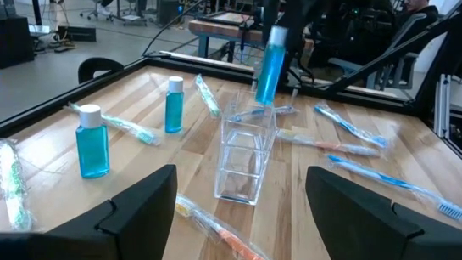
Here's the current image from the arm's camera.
> Would swinging the camera right bring the small blue bottle at pixel <91, 132> closer to the middle of the image?
A) no
B) yes
A
> To push the small blue bottle at pixel <91, 132> toward the gripper, which side of it should your hand go on, left or right, as seen from the camera?
A) left
B) right
A
